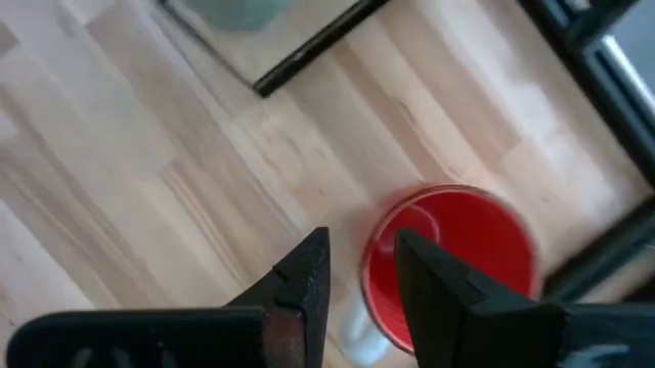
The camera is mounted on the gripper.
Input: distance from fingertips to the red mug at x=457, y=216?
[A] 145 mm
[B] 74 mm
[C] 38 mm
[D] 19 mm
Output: [A]
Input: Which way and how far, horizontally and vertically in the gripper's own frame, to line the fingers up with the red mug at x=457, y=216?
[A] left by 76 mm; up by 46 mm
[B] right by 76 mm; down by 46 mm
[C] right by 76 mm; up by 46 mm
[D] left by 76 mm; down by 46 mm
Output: [B]
